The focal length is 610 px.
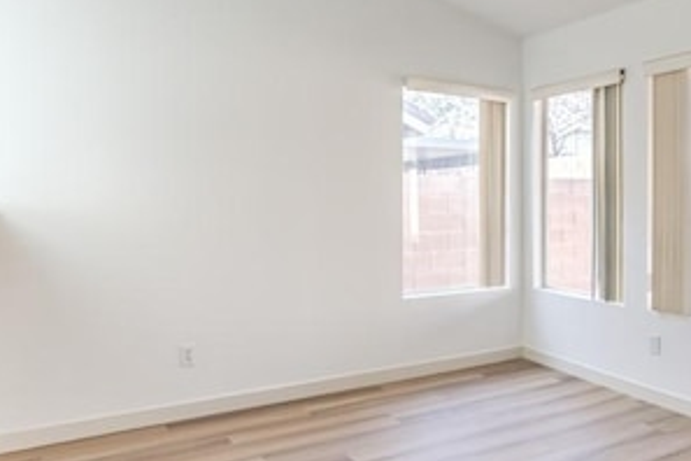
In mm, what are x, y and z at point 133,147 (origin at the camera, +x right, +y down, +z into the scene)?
(-1138, -477, 3784)

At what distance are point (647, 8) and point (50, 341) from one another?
3957 millimetres

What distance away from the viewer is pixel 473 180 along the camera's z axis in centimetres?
470

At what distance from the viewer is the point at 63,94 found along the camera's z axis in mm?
3656

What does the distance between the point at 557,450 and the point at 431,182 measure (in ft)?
7.19

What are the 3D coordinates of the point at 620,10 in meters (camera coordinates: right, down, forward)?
(1.83, -1.47, 3.72)

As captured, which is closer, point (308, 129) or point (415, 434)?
point (415, 434)

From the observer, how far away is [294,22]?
407cm

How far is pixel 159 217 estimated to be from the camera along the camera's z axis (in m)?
3.85

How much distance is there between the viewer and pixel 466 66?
452cm

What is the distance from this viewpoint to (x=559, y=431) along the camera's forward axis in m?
3.25

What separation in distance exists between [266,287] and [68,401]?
1.18 meters

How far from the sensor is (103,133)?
373 cm

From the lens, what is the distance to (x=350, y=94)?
421 cm

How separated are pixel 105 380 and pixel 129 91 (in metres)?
1.62

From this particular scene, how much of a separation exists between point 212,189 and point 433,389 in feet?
6.33

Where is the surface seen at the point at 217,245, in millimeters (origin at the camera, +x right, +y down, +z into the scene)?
(-721, 84, 3971)

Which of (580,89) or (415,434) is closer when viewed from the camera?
(415,434)

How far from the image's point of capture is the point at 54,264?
368 centimetres

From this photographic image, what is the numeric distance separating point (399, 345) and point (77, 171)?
2269 mm
